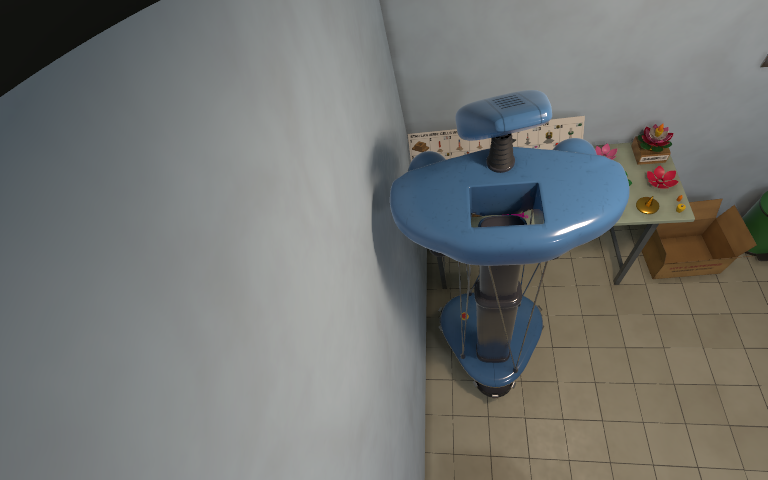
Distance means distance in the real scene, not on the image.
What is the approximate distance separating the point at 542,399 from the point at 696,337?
94.8 cm

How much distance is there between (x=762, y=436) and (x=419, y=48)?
2527 mm

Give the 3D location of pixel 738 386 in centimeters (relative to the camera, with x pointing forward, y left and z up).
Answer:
(220.0, -188.3, -77.8)

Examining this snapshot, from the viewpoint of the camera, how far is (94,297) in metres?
0.333

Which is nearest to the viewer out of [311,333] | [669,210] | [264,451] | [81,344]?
[81,344]

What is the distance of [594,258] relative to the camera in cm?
272.0

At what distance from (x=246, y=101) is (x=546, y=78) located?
1.682m

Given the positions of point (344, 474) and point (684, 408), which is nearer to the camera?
point (344, 474)

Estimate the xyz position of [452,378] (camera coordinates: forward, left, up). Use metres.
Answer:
(2.507, -0.414, -0.838)

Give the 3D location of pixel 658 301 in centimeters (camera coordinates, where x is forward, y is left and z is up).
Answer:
(250.2, -165.8, -37.1)

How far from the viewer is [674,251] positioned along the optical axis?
263.6 centimetres

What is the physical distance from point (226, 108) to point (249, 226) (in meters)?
0.157

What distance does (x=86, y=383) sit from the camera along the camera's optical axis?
322 mm

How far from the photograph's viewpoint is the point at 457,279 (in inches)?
111.56

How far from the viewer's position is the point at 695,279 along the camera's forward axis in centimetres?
252.6

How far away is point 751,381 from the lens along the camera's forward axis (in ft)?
7.219

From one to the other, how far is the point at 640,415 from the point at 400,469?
1.457 metres

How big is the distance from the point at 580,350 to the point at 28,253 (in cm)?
265.7

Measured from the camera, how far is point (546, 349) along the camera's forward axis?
2486 mm

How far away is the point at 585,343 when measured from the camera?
246.1cm

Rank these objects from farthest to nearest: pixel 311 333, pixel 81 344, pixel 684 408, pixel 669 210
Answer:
pixel 684 408
pixel 669 210
pixel 311 333
pixel 81 344

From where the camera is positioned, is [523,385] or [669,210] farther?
[523,385]

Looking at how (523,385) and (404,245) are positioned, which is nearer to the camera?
(404,245)
